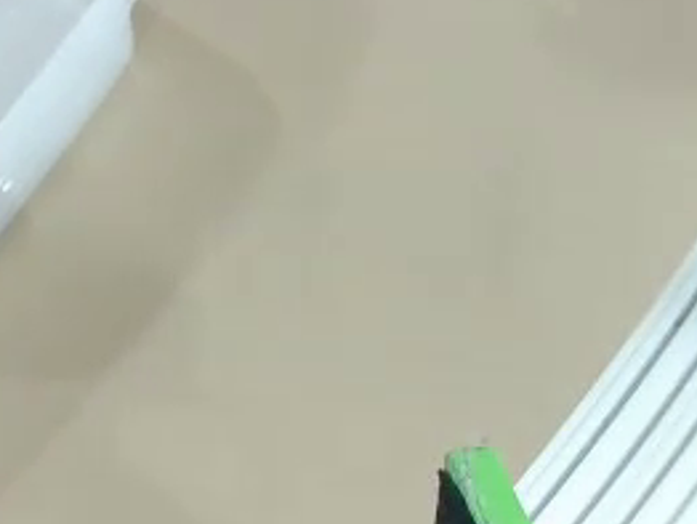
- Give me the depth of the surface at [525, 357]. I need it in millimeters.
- It's roughly 565mm from the lens.
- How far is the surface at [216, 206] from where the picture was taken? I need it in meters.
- I'd estimate 0.581m.
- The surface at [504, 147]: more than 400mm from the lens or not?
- Yes.
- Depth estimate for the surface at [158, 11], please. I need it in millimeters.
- 609mm or so.
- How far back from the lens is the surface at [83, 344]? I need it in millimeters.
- Close to 562mm.
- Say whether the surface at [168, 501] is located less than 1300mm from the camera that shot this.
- Yes.
